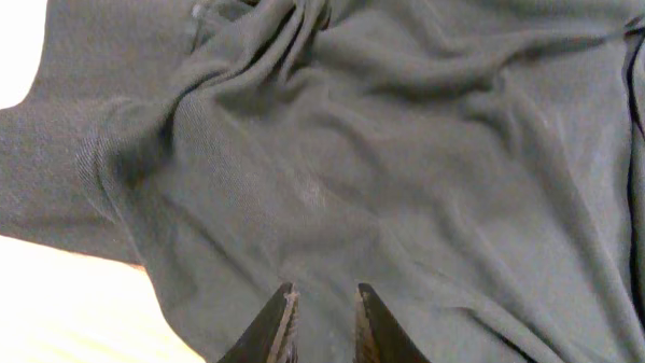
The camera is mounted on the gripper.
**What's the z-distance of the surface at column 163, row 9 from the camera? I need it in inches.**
The depth is 7.3 inches.

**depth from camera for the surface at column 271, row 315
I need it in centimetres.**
Roughly 7.5 centimetres.

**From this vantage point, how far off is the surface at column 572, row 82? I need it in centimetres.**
The depth is 27.9 centimetres.

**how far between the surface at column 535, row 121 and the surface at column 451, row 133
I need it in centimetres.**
Straight line: 8.0 centimetres.

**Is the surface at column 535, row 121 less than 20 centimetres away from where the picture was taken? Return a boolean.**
false

